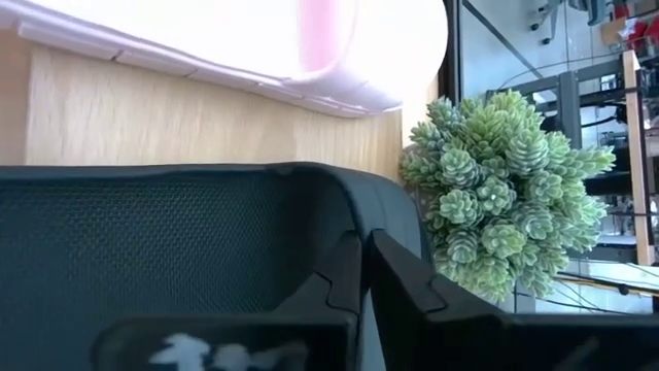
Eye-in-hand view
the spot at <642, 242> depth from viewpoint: 186.1 centimetres
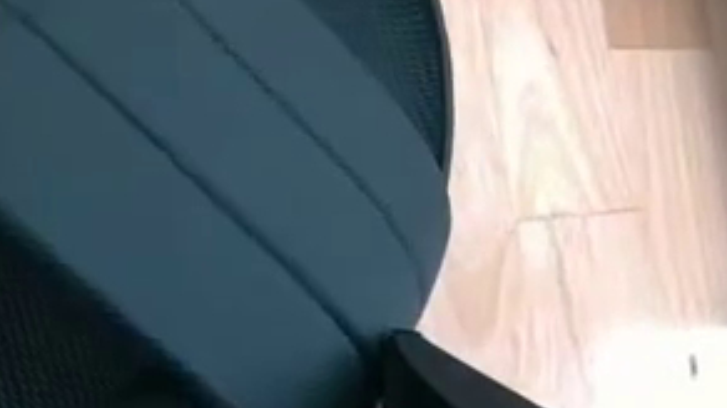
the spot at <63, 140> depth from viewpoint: 8.9 centimetres
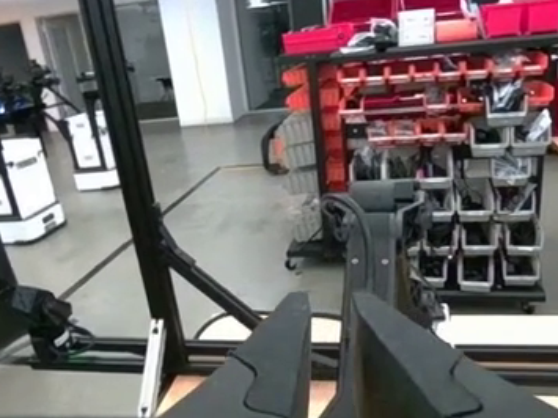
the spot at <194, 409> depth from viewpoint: 5.9 centimetres
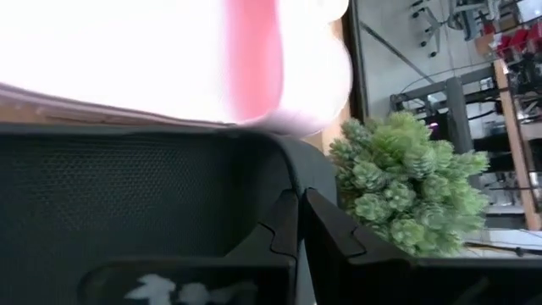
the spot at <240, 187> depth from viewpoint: 14.7 centimetres
